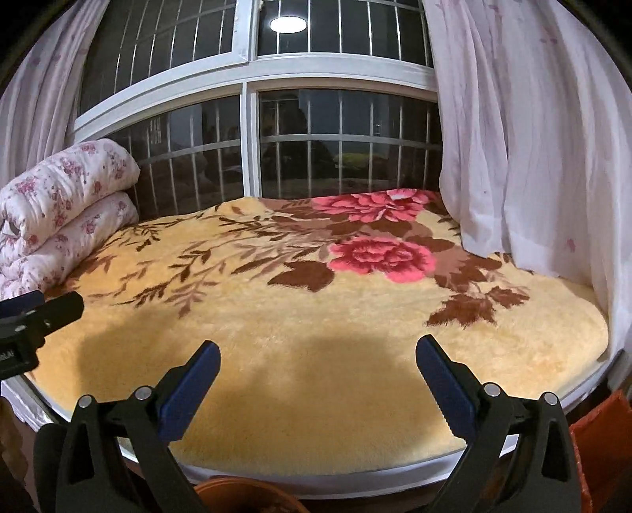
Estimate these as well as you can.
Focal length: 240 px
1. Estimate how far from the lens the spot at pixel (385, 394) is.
About 17.4 cm from the camera.
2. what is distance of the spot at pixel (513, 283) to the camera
The camera is 35.0 cm from the spot at pixel (513, 283).
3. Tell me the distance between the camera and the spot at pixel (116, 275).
It's about 36.8 cm away.
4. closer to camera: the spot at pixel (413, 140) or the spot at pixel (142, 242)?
The spot at pixel (142, 242) is nearer.
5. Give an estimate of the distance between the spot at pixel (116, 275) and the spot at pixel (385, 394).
Somewhere around 51.2 cm.
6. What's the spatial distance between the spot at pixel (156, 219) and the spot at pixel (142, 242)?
Around 21.8 cm, point to point.
